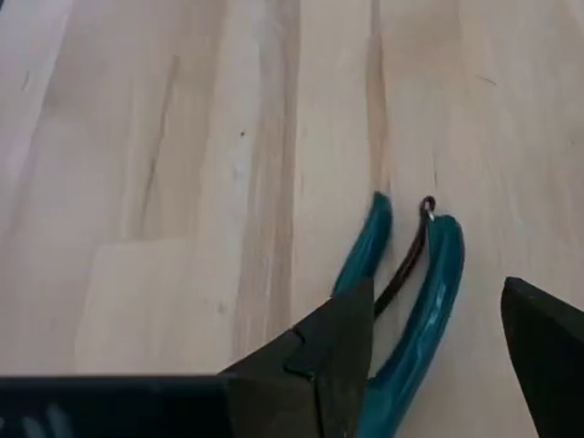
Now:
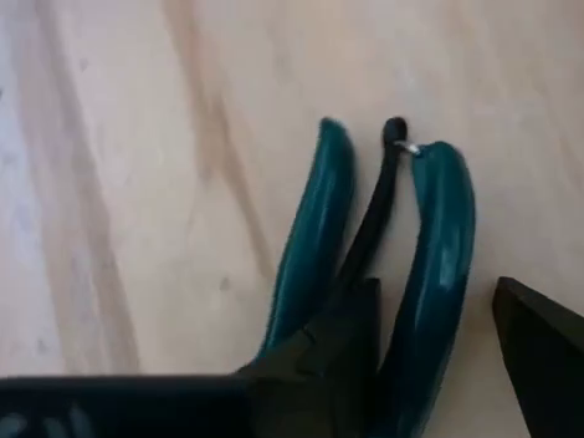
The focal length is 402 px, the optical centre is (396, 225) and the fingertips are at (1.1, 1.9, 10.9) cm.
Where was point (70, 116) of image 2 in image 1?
[286, 163]
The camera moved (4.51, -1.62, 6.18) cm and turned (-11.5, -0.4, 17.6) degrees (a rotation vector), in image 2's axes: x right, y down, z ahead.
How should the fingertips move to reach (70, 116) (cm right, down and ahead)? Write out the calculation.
Same point in image 1: (286, 163)
Lens distortion: small
Without the rotation = (286, 163) rotated by (11.5, 0.4, -17.6) degrees = (257, 116)
Parallax in x = 257 − 70 = 187 px
Pixels from centre = 257 − 396 = -139 px
Depth = (focal length × move right − pixels from centre × move ahead) ÷ parallax = (402 × 4.51 − (-139) × 6.18) ÷ 187 = (1813.02 − (-859.02)) ÷ 187 = 2672.04 ÷ 187 = 14.3 cm
Right of the camera ≈ -11.8 cm
Down from the camera ≈ -3.9 cm
Offset = (right, down, depth) − fingertips = (-11.8, -3.9, 14.3) − (1.1, 1.9, 10.9) = (-12.9, -5.8, 3.4) cm
Between the fingers? no
